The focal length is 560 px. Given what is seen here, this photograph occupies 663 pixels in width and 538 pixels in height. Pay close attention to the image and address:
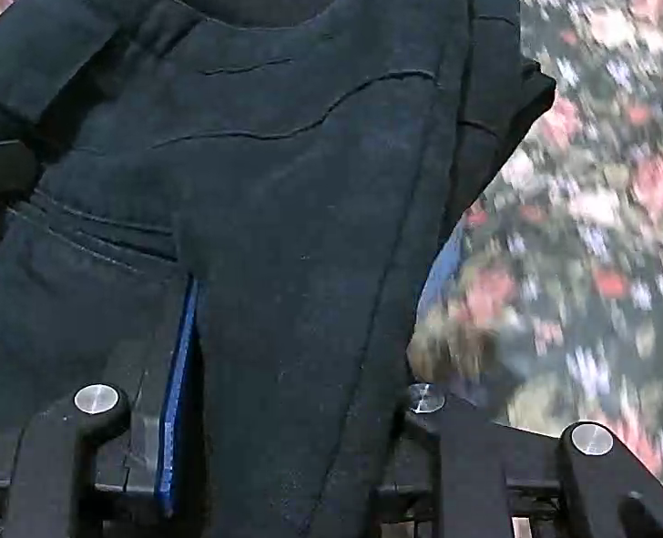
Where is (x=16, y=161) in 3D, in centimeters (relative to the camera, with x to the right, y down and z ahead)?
(-10.5, -3.3, 16.5)

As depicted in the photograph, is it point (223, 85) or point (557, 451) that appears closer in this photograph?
point (557, 451)

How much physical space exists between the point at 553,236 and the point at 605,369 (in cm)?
11.8

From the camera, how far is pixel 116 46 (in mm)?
175

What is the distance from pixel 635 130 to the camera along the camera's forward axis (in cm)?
46.8

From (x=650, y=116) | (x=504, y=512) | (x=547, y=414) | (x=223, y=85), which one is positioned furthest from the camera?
(x=650, y=116)

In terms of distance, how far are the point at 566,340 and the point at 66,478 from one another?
0.974 feet

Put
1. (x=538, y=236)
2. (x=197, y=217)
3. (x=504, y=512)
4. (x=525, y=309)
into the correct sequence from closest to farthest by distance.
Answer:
1. (x=504, y=512)
2. (x=197, y=217)
3. (x=525, y=309)
4. (x=538, y=236)

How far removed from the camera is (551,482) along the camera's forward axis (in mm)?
74

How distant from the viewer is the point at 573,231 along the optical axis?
377mm

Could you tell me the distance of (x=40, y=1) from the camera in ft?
0.542

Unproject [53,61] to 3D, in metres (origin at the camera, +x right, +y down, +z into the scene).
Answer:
(-0.095, -0.069, 0.166)

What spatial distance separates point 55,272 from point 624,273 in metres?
0.316

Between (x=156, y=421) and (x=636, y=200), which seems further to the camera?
(x=636, y=200)

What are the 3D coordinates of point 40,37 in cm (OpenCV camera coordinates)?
(-10.0, -7.8, 16.4)

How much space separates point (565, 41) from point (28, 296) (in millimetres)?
573

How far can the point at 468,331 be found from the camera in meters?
0.327

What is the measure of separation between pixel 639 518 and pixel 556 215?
379mm

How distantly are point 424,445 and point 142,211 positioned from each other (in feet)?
0.366

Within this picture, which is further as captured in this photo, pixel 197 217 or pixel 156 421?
pixel 197 217

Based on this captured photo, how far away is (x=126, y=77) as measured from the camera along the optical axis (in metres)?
0.177

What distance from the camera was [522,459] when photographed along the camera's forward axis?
0.078 m

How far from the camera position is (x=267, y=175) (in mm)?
138
